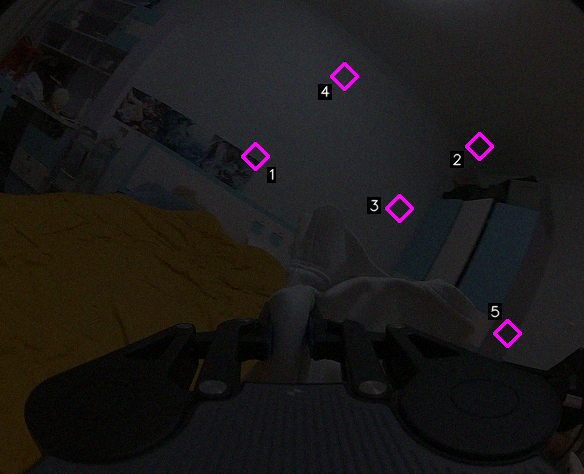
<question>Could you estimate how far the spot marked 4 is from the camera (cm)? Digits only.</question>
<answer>204</answer>
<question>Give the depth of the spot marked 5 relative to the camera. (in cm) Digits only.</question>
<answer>126</answer>
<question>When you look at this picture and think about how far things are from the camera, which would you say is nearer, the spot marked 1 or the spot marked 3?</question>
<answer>spot marked 1</answer>
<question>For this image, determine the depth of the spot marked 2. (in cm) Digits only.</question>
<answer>213</answer>
